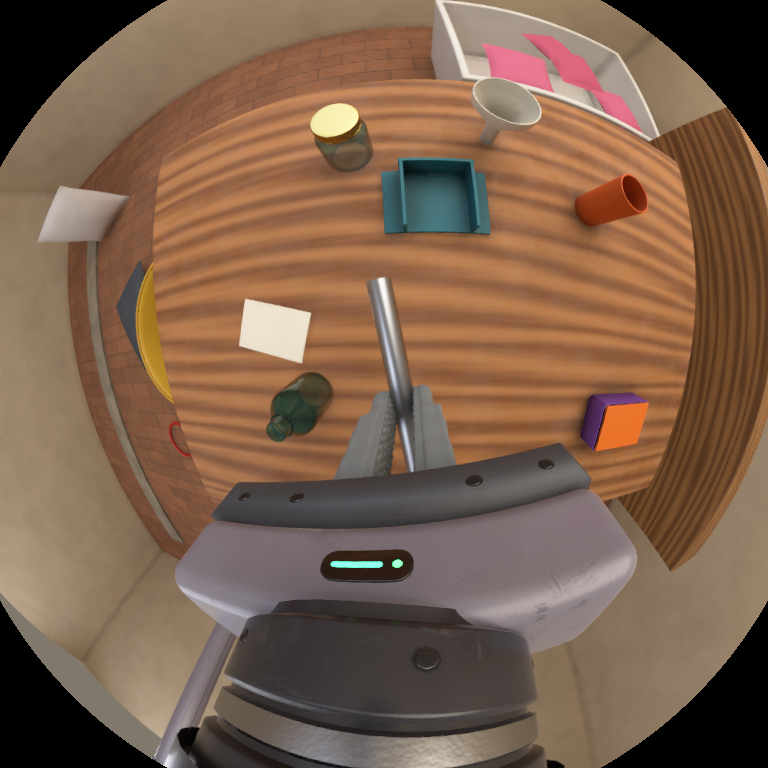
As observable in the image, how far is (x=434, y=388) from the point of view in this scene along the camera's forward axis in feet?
1.298

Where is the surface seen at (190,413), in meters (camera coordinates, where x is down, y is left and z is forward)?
(0.063, 0.410, 0.458)

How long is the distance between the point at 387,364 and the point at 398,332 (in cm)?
2.1

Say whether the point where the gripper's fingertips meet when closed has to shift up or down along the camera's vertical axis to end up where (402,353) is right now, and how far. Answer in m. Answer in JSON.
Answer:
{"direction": "up", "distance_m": 0.033}

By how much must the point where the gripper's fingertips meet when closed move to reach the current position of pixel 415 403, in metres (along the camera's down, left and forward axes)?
(-0.003, -0.003, -0.034)

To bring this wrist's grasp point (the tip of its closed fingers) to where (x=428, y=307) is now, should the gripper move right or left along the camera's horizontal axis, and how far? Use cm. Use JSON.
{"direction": "right", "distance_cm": 4.8}

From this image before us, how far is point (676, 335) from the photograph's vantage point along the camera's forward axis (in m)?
0.310

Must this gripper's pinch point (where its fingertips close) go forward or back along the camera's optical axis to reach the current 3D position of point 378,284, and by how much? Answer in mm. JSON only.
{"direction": "back", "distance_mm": 34}

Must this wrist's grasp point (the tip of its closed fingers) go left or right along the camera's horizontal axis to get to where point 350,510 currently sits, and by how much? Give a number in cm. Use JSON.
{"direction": "left", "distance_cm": 2.3}

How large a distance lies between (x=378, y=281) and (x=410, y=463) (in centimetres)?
12.7

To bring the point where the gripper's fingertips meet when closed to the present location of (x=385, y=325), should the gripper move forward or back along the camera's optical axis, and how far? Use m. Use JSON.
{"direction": "back", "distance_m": 0.027}

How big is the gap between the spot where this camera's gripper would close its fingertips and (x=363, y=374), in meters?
0.220

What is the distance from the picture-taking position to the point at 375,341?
14.99 inches

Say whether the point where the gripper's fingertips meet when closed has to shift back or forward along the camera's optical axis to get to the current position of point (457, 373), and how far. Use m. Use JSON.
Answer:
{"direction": "forward", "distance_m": 0.200}

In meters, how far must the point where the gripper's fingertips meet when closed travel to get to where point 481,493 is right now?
0.128

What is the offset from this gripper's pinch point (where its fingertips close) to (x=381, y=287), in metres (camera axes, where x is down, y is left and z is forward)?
(-0.071, 0.016, -0.034)

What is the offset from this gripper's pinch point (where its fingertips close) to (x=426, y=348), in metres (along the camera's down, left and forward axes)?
(-0.065, -0.047, 0.193)

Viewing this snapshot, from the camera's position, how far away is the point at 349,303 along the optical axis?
0.366 meters

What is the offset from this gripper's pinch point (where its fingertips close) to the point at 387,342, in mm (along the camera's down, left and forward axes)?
(-39, 12, -23)
